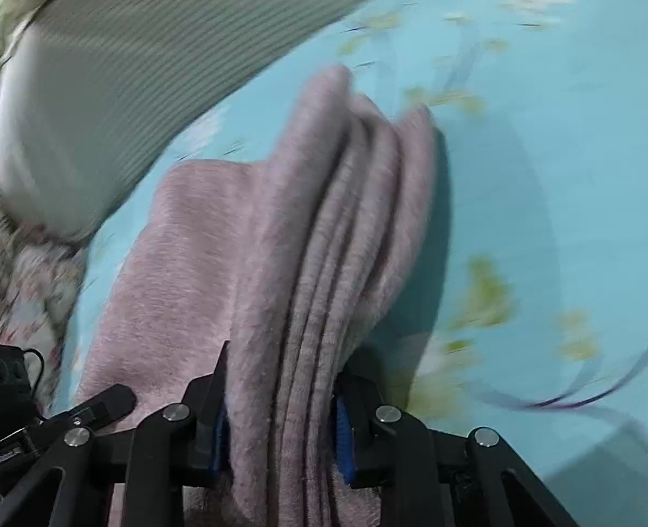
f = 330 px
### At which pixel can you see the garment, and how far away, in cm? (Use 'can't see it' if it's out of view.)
x=310, y=254, 9.6 cm

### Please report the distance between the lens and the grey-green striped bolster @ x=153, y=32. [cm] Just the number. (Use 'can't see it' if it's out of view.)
30.8

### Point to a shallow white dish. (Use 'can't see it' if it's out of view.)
can't see it

